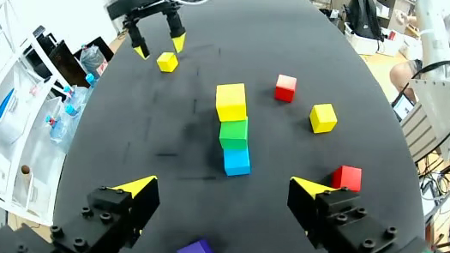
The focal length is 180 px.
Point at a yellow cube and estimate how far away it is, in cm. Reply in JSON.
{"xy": [323, 120], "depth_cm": 21.8}
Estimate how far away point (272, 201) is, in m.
0.199
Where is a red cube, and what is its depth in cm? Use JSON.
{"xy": [285, 87], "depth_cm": 26.0}
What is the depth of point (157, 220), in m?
0.200
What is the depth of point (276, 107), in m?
0.279
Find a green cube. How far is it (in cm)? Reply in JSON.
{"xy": [234, 131], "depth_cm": 19.5}
